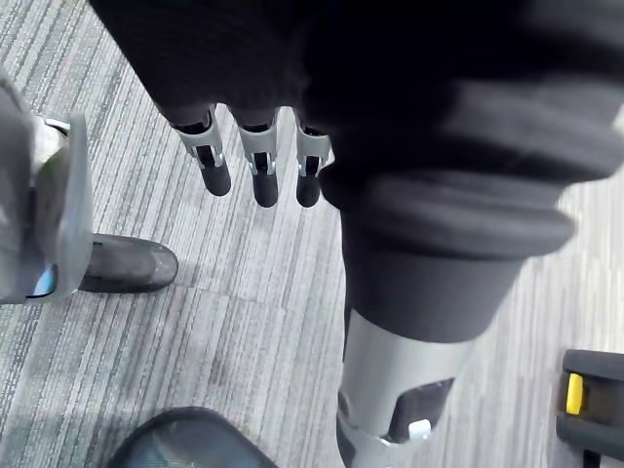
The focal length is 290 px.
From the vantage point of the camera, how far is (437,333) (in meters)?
0.063

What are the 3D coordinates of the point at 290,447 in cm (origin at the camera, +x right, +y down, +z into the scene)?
(-5.1, 36.3, 52.5)

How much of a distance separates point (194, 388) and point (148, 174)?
0.344m

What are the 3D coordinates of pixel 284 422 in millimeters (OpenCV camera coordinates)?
(-62, 320, 525)

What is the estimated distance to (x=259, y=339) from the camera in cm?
52.0

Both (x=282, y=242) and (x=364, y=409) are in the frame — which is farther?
(x=282, y=242)

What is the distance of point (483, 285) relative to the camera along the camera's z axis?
60 millimetres

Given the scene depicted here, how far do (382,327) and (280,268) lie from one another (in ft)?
1.614

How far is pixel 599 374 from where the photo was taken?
3.574 ft

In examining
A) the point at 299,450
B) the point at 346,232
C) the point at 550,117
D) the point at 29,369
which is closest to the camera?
the point at 550,117

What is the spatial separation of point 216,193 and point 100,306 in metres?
0.360

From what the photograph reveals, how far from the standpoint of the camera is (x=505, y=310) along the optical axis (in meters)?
0.825

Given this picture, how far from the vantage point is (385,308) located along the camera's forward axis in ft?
0.212

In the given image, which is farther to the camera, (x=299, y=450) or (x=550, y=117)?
(x=299, y=450)

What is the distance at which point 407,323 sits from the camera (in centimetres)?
6.3

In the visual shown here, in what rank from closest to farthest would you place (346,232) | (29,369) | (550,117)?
(550,117) < (346,232) < (29,369)

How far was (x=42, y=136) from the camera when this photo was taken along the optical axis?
0.120 m

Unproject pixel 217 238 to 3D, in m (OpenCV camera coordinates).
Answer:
(-0.173, -0.008, 0.503)

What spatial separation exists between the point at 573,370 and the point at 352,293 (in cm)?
138.5

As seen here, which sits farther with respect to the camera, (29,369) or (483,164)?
(29,369)

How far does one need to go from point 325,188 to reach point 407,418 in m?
0.061

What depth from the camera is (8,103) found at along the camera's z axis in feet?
0.359

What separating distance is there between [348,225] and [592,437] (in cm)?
161.3
